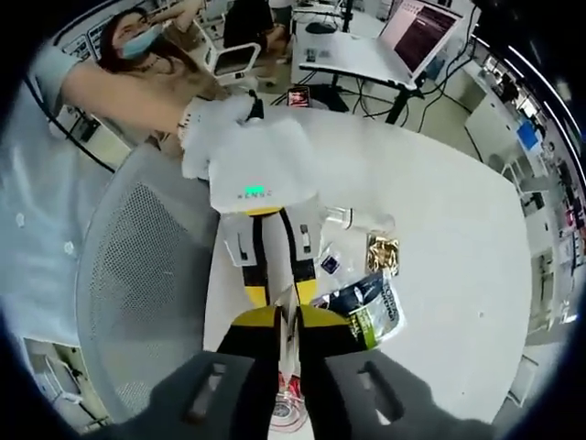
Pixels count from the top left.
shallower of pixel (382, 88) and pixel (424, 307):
Pixel (424, 307)
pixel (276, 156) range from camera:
98 mm
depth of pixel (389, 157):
364 mm
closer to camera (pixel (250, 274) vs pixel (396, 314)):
Pixel (250, 274)
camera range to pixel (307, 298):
183 mm
